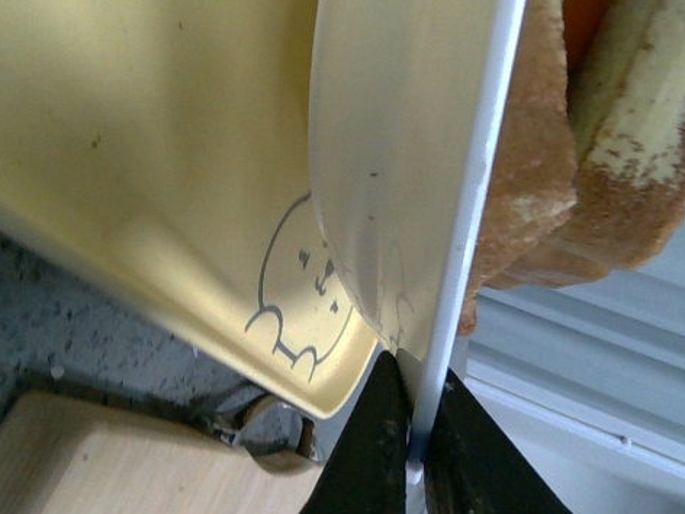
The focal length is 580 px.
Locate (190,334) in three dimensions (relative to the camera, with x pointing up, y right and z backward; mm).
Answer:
(-16, -32, -121)

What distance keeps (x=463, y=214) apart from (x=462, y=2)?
1.04 inches

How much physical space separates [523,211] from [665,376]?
2.994ft

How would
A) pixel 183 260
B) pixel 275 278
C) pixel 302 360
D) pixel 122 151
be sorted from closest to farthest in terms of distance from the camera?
pixel 122 151, pixel 183 260, pixel 275 278, pixel 302 360

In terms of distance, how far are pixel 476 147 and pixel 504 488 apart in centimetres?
4.1

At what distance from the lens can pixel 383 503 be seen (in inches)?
2.59

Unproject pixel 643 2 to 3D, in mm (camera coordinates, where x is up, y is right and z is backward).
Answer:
(45, 53, -101)

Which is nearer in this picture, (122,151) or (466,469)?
(466,469)

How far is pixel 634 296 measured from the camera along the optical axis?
67.5 cm

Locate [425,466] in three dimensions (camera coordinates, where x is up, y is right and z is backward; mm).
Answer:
(-30, 12, -81)

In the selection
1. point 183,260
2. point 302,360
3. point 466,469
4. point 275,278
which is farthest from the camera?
point 302,360

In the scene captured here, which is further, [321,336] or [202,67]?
[321,336]

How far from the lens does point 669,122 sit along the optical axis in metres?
0.101

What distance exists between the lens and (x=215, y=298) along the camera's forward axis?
131 mm

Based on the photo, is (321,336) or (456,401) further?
(321,336)

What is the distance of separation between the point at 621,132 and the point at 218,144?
0.076 metres

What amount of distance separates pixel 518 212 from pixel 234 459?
10.7 centimetres

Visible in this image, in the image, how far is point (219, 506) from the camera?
15.6 centimetres

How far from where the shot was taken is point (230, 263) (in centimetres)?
13.3

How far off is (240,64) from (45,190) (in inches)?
1.96

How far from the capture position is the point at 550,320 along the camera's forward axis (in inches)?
33.34

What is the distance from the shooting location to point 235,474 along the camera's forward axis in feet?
0.521

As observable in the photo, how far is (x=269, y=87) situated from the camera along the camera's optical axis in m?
0.126
